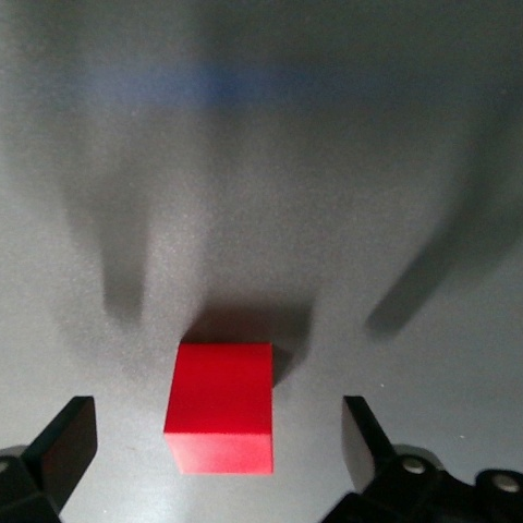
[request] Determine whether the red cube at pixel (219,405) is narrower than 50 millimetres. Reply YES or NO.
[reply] YES
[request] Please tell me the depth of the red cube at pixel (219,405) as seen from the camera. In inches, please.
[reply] 5.5 inches
